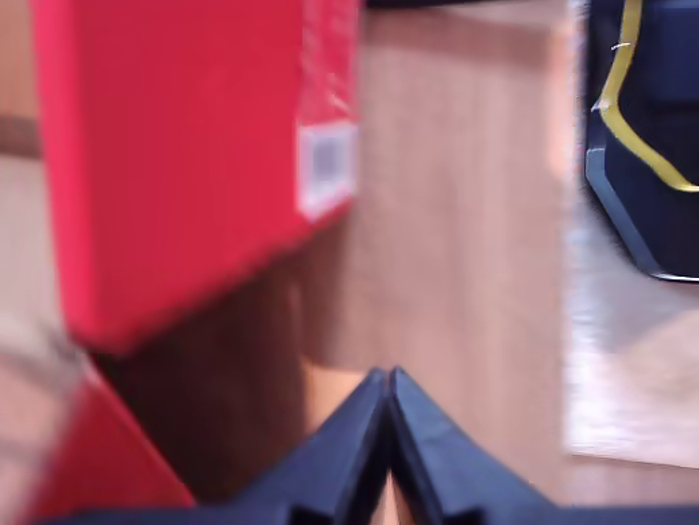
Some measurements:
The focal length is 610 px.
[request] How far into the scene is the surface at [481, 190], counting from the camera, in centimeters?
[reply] 17.5 cm
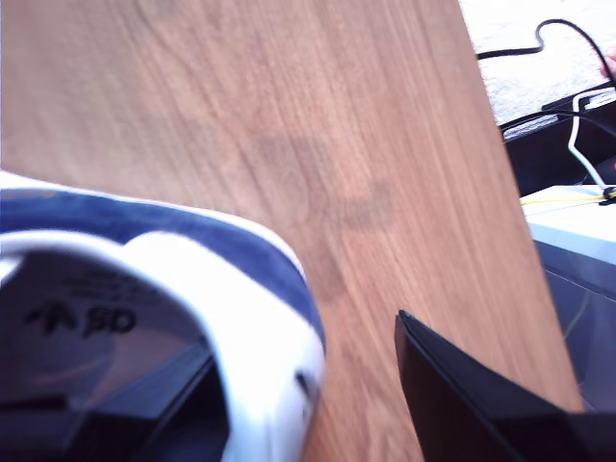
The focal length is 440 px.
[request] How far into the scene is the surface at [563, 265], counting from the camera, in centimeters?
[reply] 50.2 cm
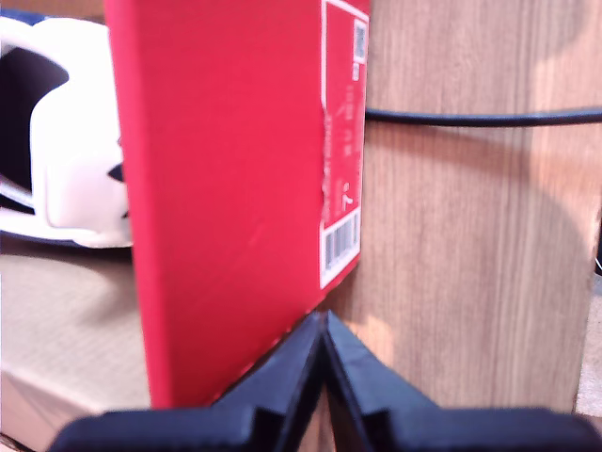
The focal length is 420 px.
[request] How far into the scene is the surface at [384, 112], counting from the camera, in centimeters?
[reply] 16.3 cm
